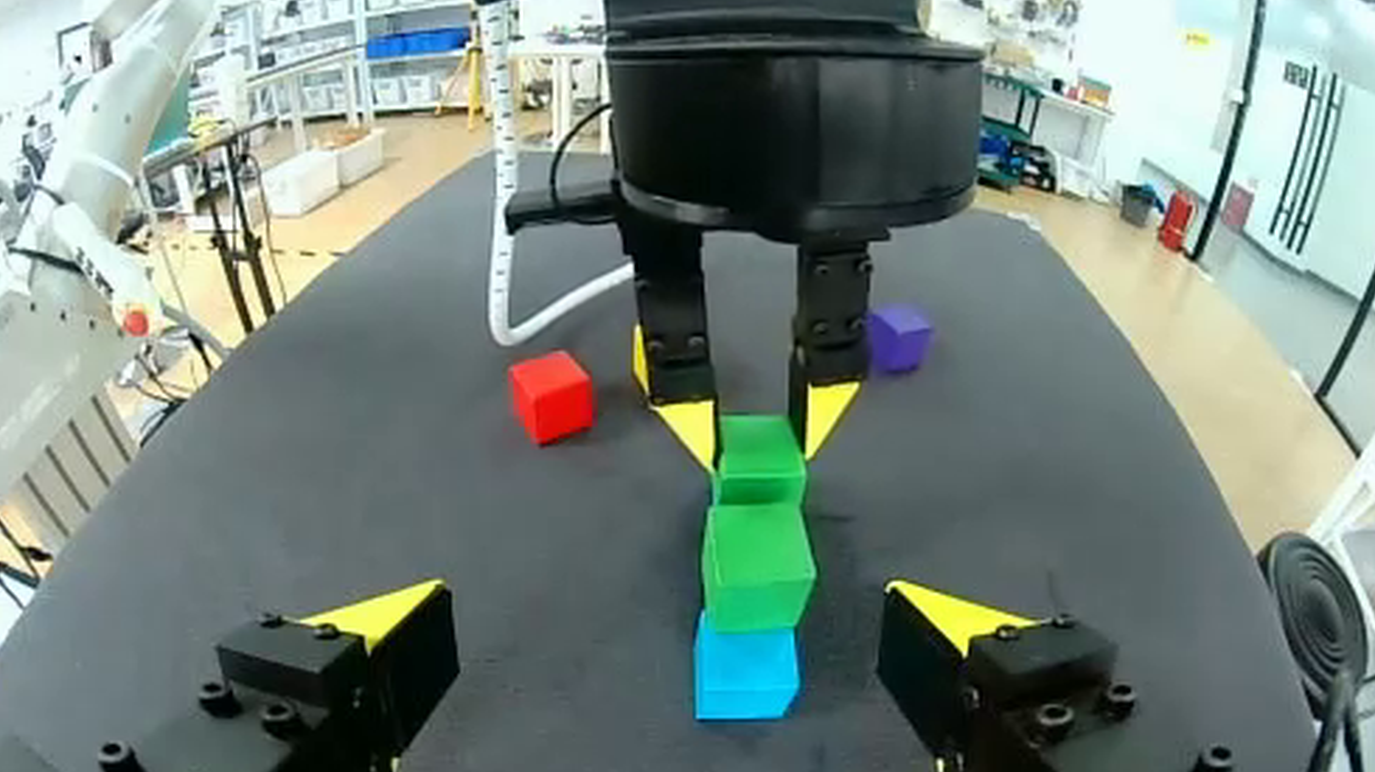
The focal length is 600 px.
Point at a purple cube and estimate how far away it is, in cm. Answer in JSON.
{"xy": [899, 327], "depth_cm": 34.0}
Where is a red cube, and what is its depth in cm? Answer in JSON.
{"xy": [554, 397], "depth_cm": 27.3}
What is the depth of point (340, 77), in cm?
367.6
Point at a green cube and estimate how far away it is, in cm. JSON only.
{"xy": [756, 546], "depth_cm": 17.3}
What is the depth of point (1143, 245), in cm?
304.9
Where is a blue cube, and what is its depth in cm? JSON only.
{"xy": [747, 672], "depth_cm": 16.9}
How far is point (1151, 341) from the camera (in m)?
2.020
